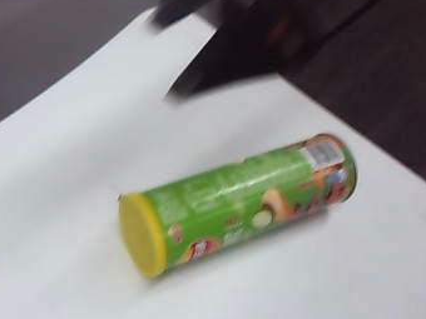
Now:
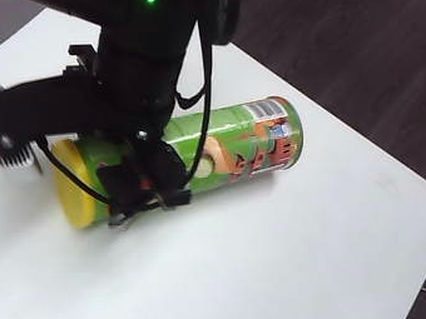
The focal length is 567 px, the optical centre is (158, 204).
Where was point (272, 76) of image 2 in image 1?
[323, 112]
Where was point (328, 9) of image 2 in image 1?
[385, 43]
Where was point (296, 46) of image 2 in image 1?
[350, 79]
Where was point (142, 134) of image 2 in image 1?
moved
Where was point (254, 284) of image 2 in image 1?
[298, 314]
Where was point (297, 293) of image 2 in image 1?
out of view
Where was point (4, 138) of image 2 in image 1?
moved
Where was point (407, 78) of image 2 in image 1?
out of view
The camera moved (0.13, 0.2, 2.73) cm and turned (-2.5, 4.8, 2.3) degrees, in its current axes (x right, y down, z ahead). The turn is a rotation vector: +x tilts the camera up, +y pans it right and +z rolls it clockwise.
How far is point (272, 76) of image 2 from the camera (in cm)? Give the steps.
In image 1: (323, 112)
Lens distortion: small
Corrected for the turn = (323, 112) rotated by (2.5, -4.8, -2.3) degrees = (269, 83)
Shift in y = 83 - 76 = 7 px, too small to triangulate
Estimated depth ≈ 60.7 cm
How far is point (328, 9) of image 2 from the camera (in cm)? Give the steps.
In image 1: (385, 43)
Lens distortion: small
Corrected for the turn = (385, 43) rotated by (2.5, -4.8, -2.3) degrees = (327, 13)
Shift in y = 13 - 9 = 4 px, too small to triangulate
Estimated depth ≈ 173.8 cm
